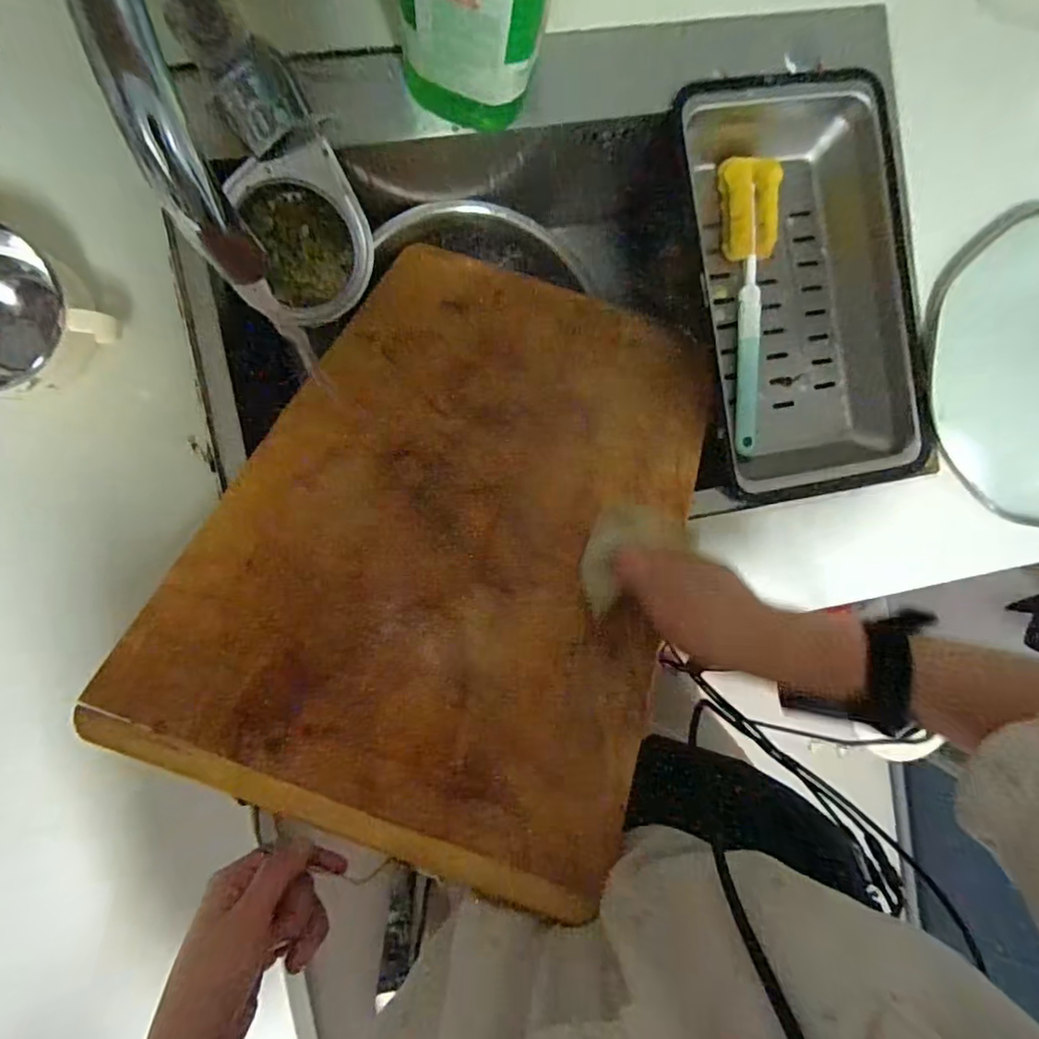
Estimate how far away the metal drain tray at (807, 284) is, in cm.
57.9
